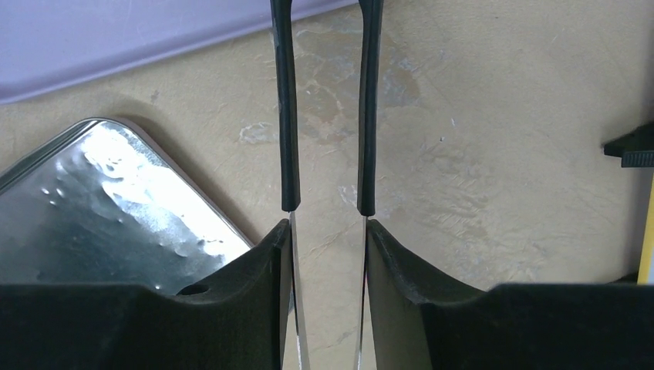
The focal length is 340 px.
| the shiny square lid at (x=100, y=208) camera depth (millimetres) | 209 |
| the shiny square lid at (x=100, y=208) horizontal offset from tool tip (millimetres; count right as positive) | -145 |
